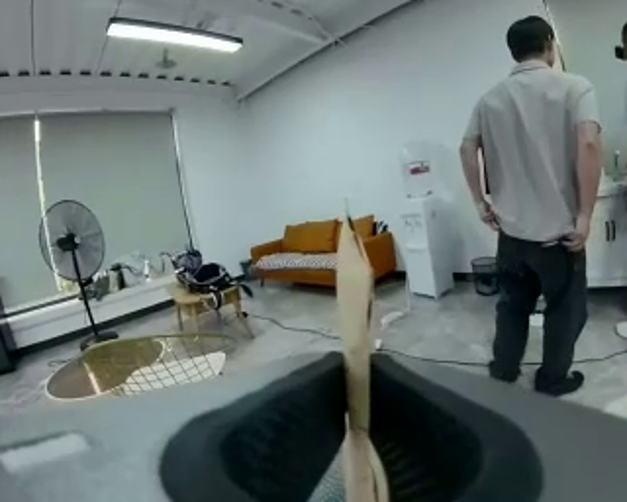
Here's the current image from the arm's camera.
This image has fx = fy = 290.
Prompt: How far away from the viewer does pixel (110, 183) sit, in meters?
Response: around 3.40m

Prompt: Please tell me the depth of pixel (216, 206) as seen from the camera. [meters]
Response: around 4.20m

Prompt: Please report the distance between the lens and pixel (100, 312). [meters]
Response: around 3.14m

Prompt: farther from camera: pixel (132, 73) or pixel (580, 399)?
Response: pixel (132, 73)

Prompt: Report the depth value at pixel (236, 334). [meters]
Response: around 2.61m

Prompt: Camera distance of pixel (332, 183), in meters?
Response: around 3.41m

Prompt: Measure the straight-line distance from pixel (236, 334) to pixel (132, 73). [meters]
Response: around 3.33m

